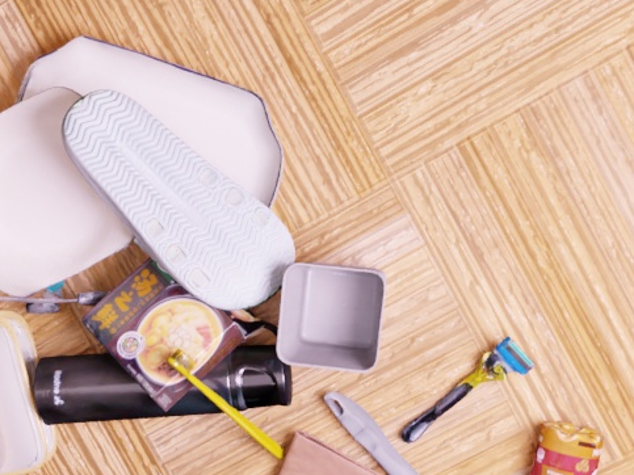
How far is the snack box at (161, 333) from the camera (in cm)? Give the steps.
Edges: (128, 276), (212, 368)
True size parallel to the image plane ≈ 11.6 cm
Size in pixels = √((212 - 128)² + (368 - 276)²) = 125 px
Focal length ≈ 1200 px
Depth = focal length × true size / size in pixels = 1200 × 11.6 / 125 = 111.4 cm
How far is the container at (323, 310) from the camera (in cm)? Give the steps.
Edges: (278, 317), (382, 317)
True size parallel to the image plane ≈ 9.5 cm
Size in pixels = 382 - 278 = 104 px
Depth = focal length × true size / size in pixels = 1200 × 9.5 / 104 = 109.6 cm
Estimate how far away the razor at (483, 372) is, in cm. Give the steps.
Edges: (405, 442), (522, 349)
True size parallel to the image plane ≈ 14.1 cm
Size in pixels = √((522 - 405)² + (442 - 349)²) = 149 px
Depth = focal length × true size / size in pixels = 1200 × 14.1 / 149 = 113.6 cm
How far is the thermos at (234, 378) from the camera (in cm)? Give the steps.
Edges: (33, 391), (291, 375)
True size parallel to the image plane ≈ 25.0 cm
Size in pixels = √((291 - 33)² + (391 - 375)²) = 258 px
Depth = focal length × true size / size in pixels = 1200 × 25.0 / 258 = 116.3 cm
